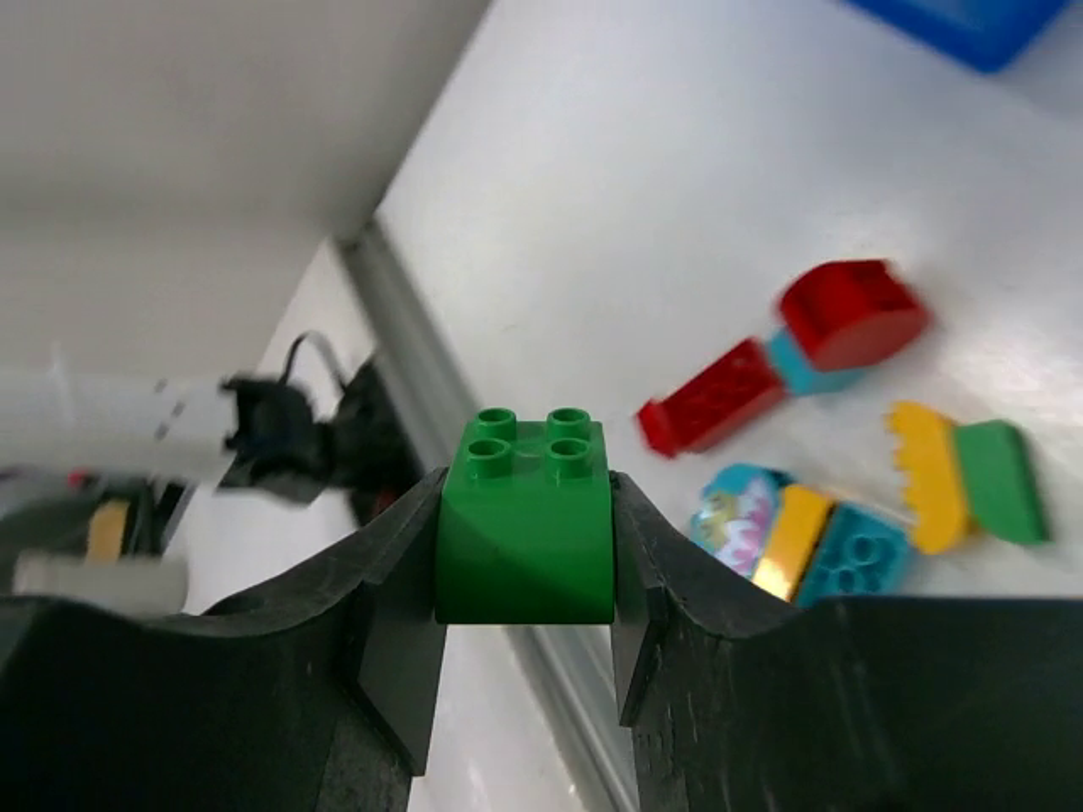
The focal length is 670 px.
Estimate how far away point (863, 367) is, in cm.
30.8
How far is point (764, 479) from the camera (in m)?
0.312
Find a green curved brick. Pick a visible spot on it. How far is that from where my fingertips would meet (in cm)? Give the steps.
Where the fingertips would meet: pixel (530, 486), depth ≈ 14.9 cm
Green curved brick: pixel (990, 449), depth ≈ 24.9 cm
Ahead = object depth - fingertip depth = 24.9 - 14.9 = 10.0 cm
Right of the fingertips ≈ 17.0 cm
Down from the fingertips ≈ -0.1 cm
Total distance = sqrt(ahead^2 + right^2 + down^2) = sqrt(10.0^2 + 17.0^2 + (-0.1)^2) = 19.7 cm
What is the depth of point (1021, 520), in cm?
23.9
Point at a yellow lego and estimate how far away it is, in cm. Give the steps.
Pixel: (802, 515)
Edge pixels: (770, 533), (813, 550)
Size in the image = sqrt((813 - 770)^2 + (550 - 533)^2) = 46 px
Actual size ≈ 1.9 cm
Distance = focal length * actual size / size in the image = 670 * 1.9 / 46 = 27.7 cm
